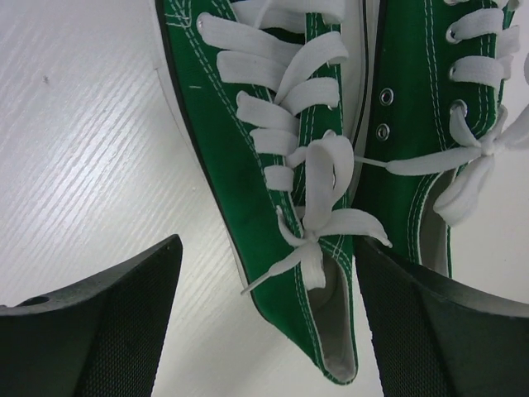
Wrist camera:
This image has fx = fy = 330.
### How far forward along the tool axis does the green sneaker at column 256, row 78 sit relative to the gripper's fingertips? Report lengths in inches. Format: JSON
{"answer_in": 1.4}

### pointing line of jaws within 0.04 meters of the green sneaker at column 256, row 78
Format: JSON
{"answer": false}

